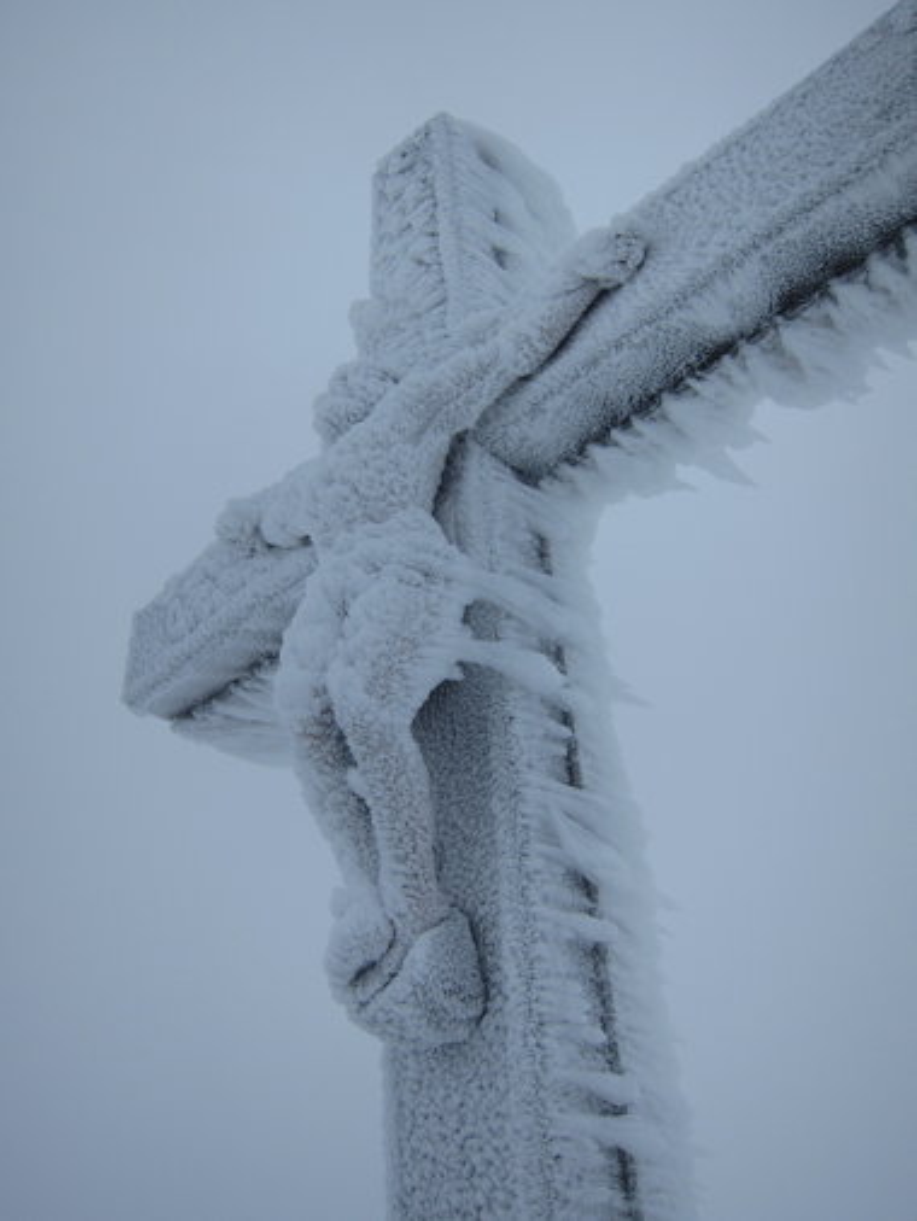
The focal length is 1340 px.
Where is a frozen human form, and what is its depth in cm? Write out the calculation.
Position in the image: (406, 640)
Edges: (355, 1017), (471, 322)
Size in pixels = sqrt((471 - 355)^2 + (1017 - 322)^2) = 705 px
Real size: about 70.0 cm
Depth = focal length * real size / size in pixels = 1340 * 70.0 / 705 = 133.0 cm
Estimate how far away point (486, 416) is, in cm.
146.3
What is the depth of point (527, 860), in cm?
127.1
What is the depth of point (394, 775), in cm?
128.7
